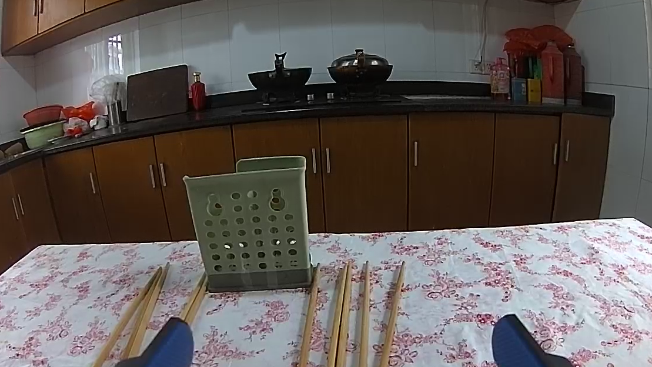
Q1. Quick check: width of the perforated holder at (249, 215)? Round it.
A1. around 0.13 meters

Q2. I'd like the distance from the camera to the light bamboo chopstick at (396, 300). Round it.
A2. around 0.38 meters

Q3. What's the length of the vector from the perforated holder at (249, 215) to the wooden chopstick at (367, 292)? Round it.
A3. around 0.15 meters

